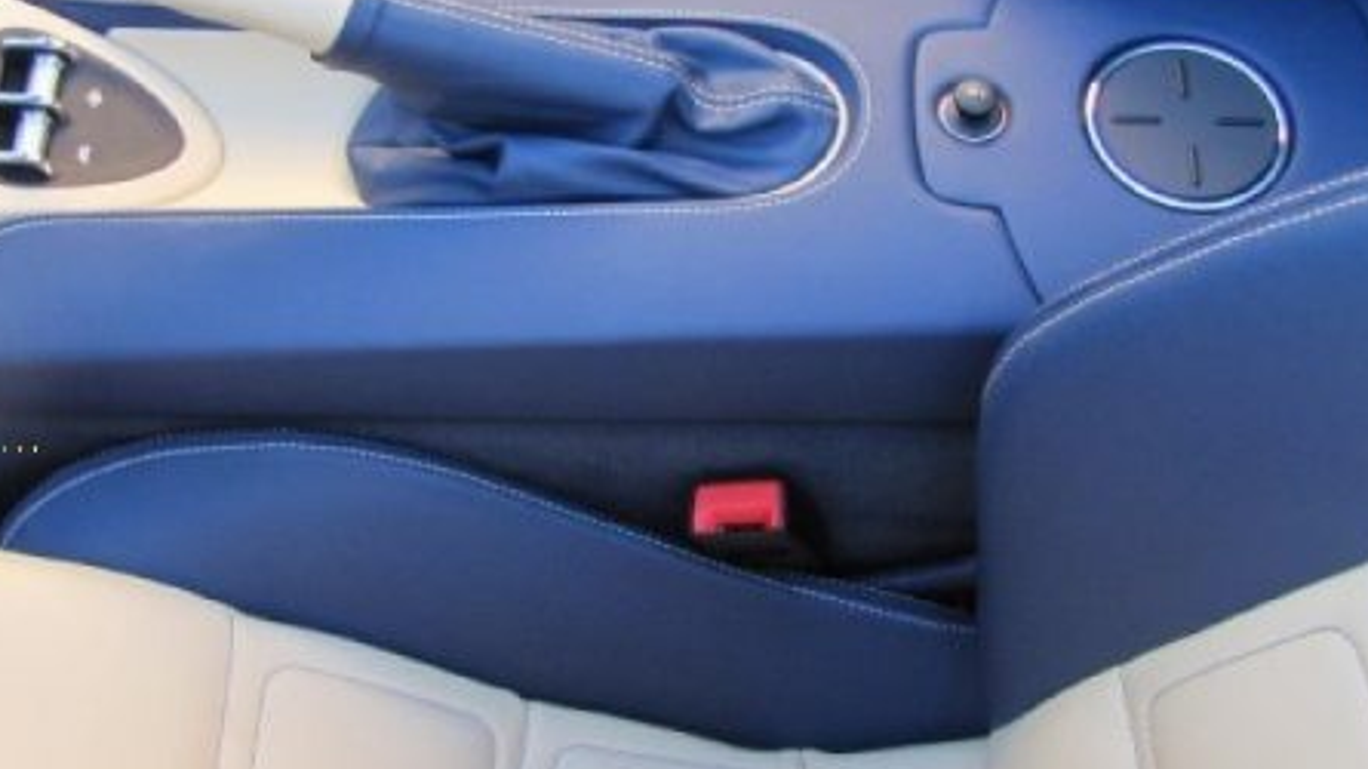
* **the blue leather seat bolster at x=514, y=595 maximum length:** 0.42 m.
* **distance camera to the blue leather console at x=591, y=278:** 1.44 m.
